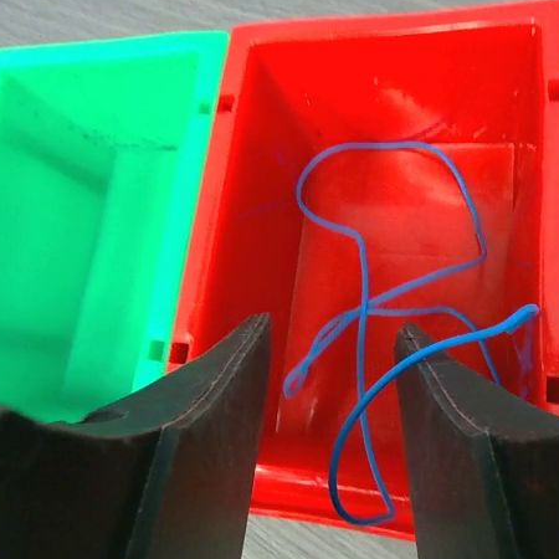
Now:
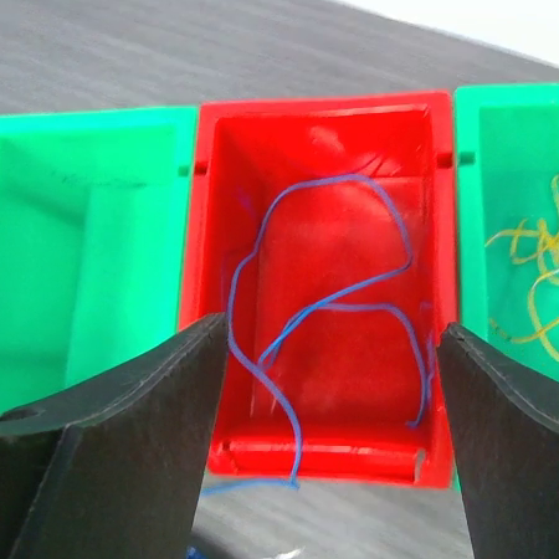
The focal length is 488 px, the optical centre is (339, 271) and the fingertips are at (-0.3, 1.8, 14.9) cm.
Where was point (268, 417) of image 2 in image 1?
[303, 436]
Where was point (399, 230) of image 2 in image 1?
[477, 210]
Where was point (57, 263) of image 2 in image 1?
[70, 233]
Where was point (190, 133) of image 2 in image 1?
[216, 64]
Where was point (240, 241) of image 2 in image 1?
[268, 209]
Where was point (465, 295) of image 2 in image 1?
out of view
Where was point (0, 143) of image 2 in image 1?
[4, 80]
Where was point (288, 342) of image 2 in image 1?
[329, 352]
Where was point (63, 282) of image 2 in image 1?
[76, 255]
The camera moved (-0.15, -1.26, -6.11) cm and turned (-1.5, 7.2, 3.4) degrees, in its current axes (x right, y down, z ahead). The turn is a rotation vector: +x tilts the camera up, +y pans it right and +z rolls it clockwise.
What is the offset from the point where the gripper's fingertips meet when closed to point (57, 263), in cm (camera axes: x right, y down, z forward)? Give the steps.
Match in image 1: (70, 233)
Lens distortion: small
Corrected for the turn = (70, 233) rotated by (1.5, -7.2, -3.4) degrees = (-19, 236)
Shift in x = -19 - 57 = -76 px
Pixels from centre = -19 - 339 = -358 px
Depth = (focal length * move right - pixels from centre * move ahead) / shift = (488 * (-0.15) - (-358) * (-6.11)) / (-76) = (-73.2 - 2187.38) / (-76) = -2260.58 / (-76) = 29.7 cm
Right of the camera ≈ -17.4 cm
Down from the camera ≈ -0.5 cm
Offset = (right, down, depth) - fingertips = (-17.4, -0.5, 29.7) - (-0.3, 1.8, 14.9) = (-17.1, -2.3, 14.8) cm
If I closed now, would that point be between the fingertips? no
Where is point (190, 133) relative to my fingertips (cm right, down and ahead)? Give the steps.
Match in image 1: (216, 64)
Lens distortion: small
Corrected for the turn = (216, 64) rotated by (1.5, -7.2, -3.4) degrees = (133, 49)
Shift in y = 49 - 133 = -84 px
Pixels from centre = 49 - 271 = -222 px
Depth = (focal length * move down - pixels from centre * move ahead) / shift = (488 * (-1.26) - (-222) * (-6.11)) / (-84) = (-614.88 - 1356.42) / (-84) = -1971.3 / (-84) = 23.5 cm
Right of the camera = (x - centre x) * depth / focal length = (190 - 339) * 23.5 / 488 = -7.2 cm
Down from the camera = (y - centre y) * depth / focal length = (133 - 271) * 23.5 / 488 = -6.6 cm
Offset = (right, down, depth) - fingertips = (-7.2, -6.6, 23.5) - (-0.3, 1.8, 14.9) = (-6.9, -8.4, 8.6) cm
If I closed now, would that point be between the fingertips? no
